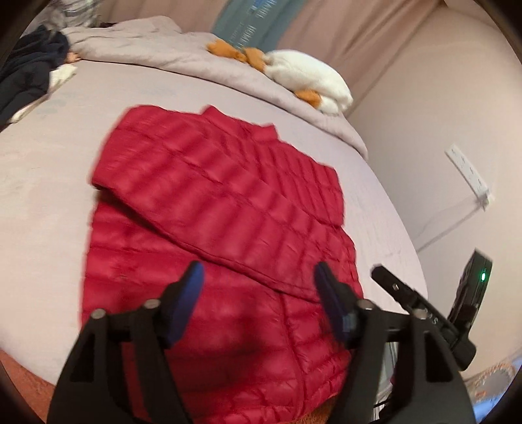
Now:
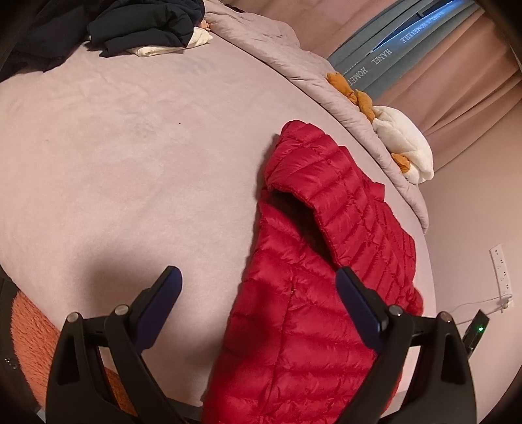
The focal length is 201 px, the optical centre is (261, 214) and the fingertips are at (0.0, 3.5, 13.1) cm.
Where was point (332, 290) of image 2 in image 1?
[174, 264]
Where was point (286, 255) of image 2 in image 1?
[112, 243]
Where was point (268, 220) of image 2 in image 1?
[95, 217]
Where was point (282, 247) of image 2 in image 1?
[106, 237]
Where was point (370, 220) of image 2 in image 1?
[223, 169]
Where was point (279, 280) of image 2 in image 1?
[107, 269]
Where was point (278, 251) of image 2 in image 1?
[102, 243]
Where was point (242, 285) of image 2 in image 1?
[82, 283]
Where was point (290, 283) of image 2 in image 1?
[121, 269]
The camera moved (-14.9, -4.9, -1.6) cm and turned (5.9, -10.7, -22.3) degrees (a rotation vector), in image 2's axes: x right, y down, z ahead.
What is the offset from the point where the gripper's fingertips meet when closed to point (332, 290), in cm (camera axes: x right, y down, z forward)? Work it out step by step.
In image 1: (174, 264)
Lens distortion: too large to triangulate
Depth ≈ 21.0 cm
Right of the camera ≈ 8.3 cm
Down from the camera ≈ 8.8 cm
Offset = (right, down, depth) - fingertips = (8.3, 8.8, 21.0) - (0.0, 3.5, 13.1) = (8.3, 5.3, 7.9) cm
Between the fingers? no
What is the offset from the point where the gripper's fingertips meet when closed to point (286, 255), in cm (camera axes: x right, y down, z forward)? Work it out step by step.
In image 1: (112, 243)
Lens distortion: too large to triangulate
Depth ≈ 20.2 cm
Right of the camera ≈ 2.6 cm
Down from the camera ≈ 4.3 cm
Offset = (right, down, depth) - fingertips = (2.6, 4.3, 20.2) - (0.0, 3.5, 13.1) = (2.6, 0.8, 7.1) cm
Between the fingers? no
